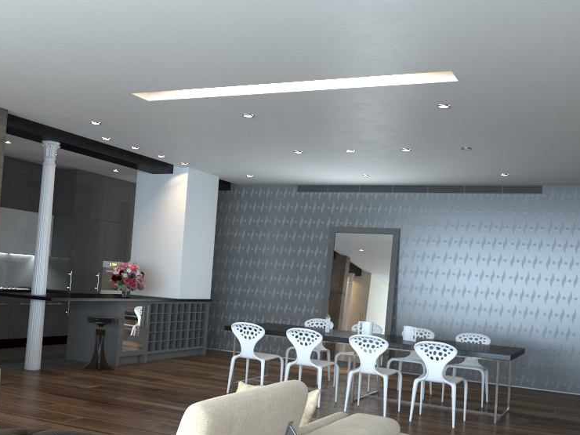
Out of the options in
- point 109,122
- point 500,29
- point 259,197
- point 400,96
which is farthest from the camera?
point 259,197

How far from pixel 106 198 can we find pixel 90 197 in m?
0.44

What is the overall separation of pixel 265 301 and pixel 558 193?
199 inches

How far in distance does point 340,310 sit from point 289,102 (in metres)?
5.53

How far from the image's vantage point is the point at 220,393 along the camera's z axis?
781 centimetres

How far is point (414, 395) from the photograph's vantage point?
699 centimetres

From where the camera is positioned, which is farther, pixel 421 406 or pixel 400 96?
pixel 421 406

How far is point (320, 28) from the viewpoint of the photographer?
4.61 metres

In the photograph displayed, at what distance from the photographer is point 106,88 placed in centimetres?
648

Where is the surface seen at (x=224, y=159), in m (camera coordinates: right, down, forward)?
(-0.94, -0.82, 9.95)

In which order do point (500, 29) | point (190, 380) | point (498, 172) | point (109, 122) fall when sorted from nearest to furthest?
point (500, 29)
point (109, 122)
point (190, 380)
point (498, 172)

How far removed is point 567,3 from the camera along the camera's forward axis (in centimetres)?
399

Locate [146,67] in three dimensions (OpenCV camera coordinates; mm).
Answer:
(-1174, -1226, 5714)

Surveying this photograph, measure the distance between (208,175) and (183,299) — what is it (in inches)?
82.6

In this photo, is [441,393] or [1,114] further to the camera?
[441,393]

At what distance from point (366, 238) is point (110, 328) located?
436 centimetres

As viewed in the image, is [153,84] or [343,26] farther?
[153,84]

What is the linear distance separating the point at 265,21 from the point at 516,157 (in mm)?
4895

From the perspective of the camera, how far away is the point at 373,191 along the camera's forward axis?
11637 millimetres

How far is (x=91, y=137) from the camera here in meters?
8.95

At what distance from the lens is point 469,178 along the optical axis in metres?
10.2

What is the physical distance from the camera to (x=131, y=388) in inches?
305

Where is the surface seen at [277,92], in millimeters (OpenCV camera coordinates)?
(-109, -1112, 6233)
